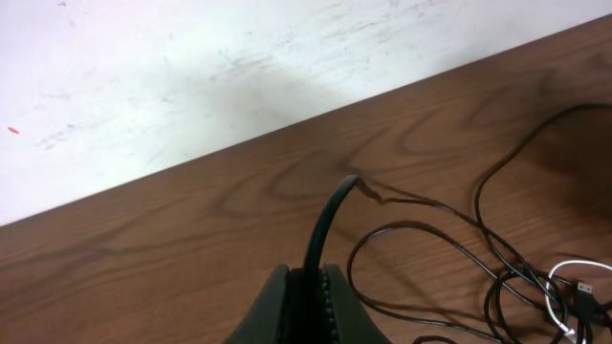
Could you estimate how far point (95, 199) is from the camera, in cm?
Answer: Roughly 51.0 centimetres from the viewpoint.
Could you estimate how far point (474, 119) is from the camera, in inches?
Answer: Around 18.2 inches.
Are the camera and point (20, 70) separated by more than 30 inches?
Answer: Nope.
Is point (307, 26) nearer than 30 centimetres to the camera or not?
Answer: Nope.
